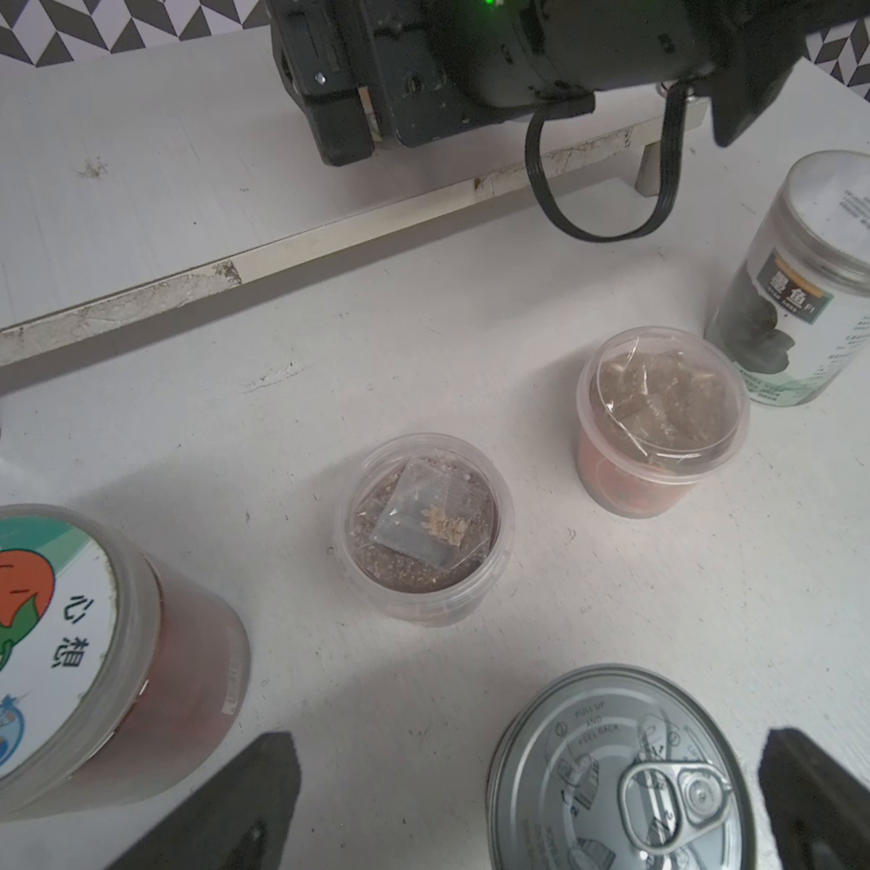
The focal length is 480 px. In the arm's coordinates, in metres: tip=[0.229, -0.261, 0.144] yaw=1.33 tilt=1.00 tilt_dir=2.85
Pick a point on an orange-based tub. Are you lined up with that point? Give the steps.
Orange-based tub: at (661, 423)
Going straight down, the gripper lands at: (493, 751)
Offset right in the picture ~ 0.074 m
Offset up in the picture ~ 0.120 m
Picture right, in the arm's axes = (cos(yaw), sin(yaw)) = (cos(1.33), sin(1.33)) = (0.238, 0.971)
Picture up, in the arm's axes = (-sin(yaw), cos(yaw)) = (-0.971, 0.238)
Move = offset right * picture right + offset up * picture up = 0.074 * (0.238, 0.971) + 0.120 * (-0.971, 0.238) = (-0.099, 0.100) m
New position = tip + move = (0.229, -0.261) + (-0.099, 0.100) = (0.130, -0.161) m
Distance to move = sqrt((-0.099)**2 + 0.100**2) = 0.141 m
Lined up (within 0.02 m)? 0.141 >= 0.02, so no
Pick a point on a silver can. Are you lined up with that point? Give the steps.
Silver can: at (612, 775)
Going straight down, the gripper lands at: (493, 751)
Offset right in the picture ~ 0.035 m
Offset up in the picture ~ -0.006 m
Picture right, in the arm's axes = (cos(yaw), sin(yaw)) = (cos(1.33), sin(1.33)) = (0.238, 0.971)
Picture up, in the arm's axes = (-sin(yaw), cos(yaw)) = (-0.971, 0.238)
Move = offset right * picture right + offset up * picture up = 0.035 * (0.238, 0.971) + (-0.006) * (-0.971, 0.238) = (0.014, 0.033) m
New position = tip + move = (0.229, -0.261) + (0.014, 0.033) = (0.243, -0.228) m
Distance to move = sqrt(0.014**2 + 0.033**2) = 0.036 m
Lined up (within 0.02 m)? 0.036 >= 0.02, so no
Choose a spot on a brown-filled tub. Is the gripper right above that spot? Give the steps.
Brown-filled tub: at (423, 528)
Going straight down, the gripper lands at: (493, 751)
Offset right in the picture ~ -0.027 m
Offset up in the picture ~ 0.071 m
Picture right, in the arm's axes = (cos(yaw), sin(yaw)) = (cos(1.33), sin(1.33)) = (0.238, 0.971)
Picture up, in the arm's axes = (-sin(yaw), cos(yaw)) = (-0.971, 0.238)
Move = offset right * picture right + offset up * picture up = -0.027 * (0.238, 0.971) + 0.071 * (-0.971, 0.238) = (-0.075, -0.009) m
New position = tip + move = (0.229, -0.261) + (-0.075, -0.009) = (0.154, -0.270) m
Distance to move = sqrt((-0.075)**2 + (-0.009)**2) = 0.076 m
Lined up (within 0.02 m)? 0.076 >= 0.02, so no
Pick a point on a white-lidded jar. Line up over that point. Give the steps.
White-lidded jar: at (839, 272)
Going straight down, the gripper lands at: (493, 751)
Offset right in the picture ~ 0.158 m
Offset up in the picture ~ 0.183 m
Picture right, in the arm's axes = (cos(yaw), sin(yaw)) = (cos(1.33), sin(1.33)) = (0.238, 0.971)
Picture up, in the arm's axes = (-sin(yaw), cos(yaw)) = (-0.971, 0.238)
Move = offset right * picture right + offset up * picture up = 0.158 * (0.238, 0.971) + 0.183 * (-0.971, 0.238) = (-0.140, 0.197) m
New position = tip + move = (0.229, -0.261) + (-0.140, 0.197) = (0.089, -0.064) m
Distance to move = sqrt((-0.140)**2 + 0.197**2) = 0.242 m
Already lined up (within 0.02 m)? 0.242 >= 0.02, so no
